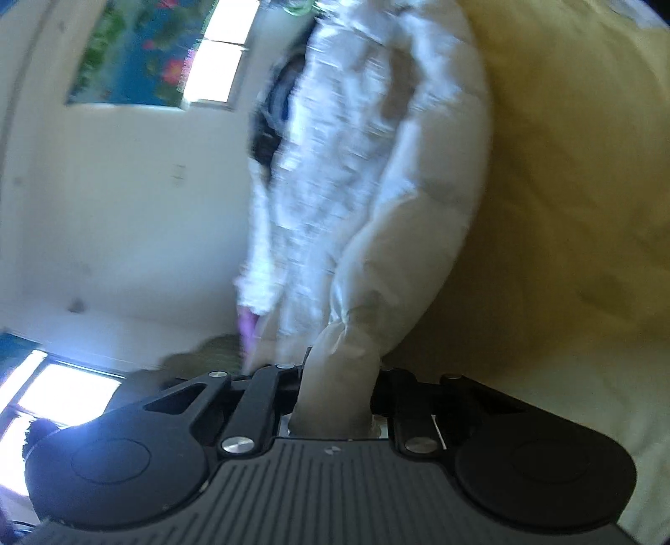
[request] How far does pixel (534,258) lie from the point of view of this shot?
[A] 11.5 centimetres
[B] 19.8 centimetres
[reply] [A] 11.5 centimetres
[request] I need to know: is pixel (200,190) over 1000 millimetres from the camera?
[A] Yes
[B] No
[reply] [A] Yes
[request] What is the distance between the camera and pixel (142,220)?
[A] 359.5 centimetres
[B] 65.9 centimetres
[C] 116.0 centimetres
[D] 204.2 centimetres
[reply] [D] 204.2 centimetres
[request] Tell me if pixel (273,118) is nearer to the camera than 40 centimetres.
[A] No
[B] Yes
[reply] [A] No
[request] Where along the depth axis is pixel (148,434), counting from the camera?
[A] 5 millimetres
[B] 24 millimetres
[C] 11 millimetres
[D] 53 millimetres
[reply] [D] 53 millimetres
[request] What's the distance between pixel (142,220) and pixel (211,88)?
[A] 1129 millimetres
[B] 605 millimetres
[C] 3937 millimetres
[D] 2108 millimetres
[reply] [A] 1129 millimetres
